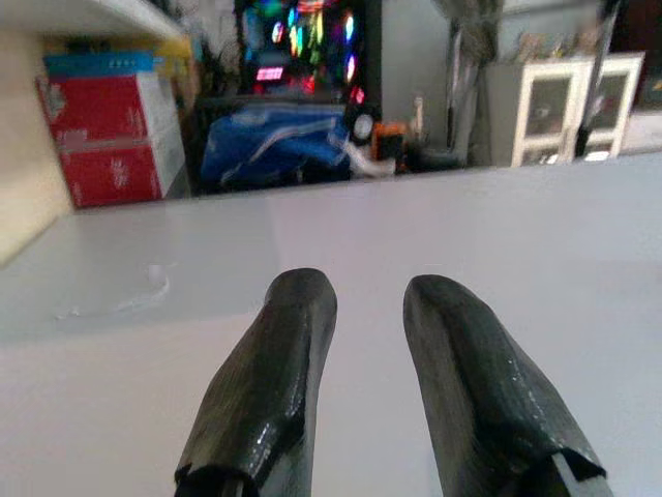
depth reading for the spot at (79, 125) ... 686 millimetres
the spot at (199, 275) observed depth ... 452 millimetres
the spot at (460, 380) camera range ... 65 millimetres
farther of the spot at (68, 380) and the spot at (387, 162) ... the spot at (387, 162)
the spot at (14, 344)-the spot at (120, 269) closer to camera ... the spot at (14, 344)
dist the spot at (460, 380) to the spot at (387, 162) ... 832 millimetres
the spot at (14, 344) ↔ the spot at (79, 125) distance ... 460 millimetres
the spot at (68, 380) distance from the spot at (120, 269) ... 187 millimetres
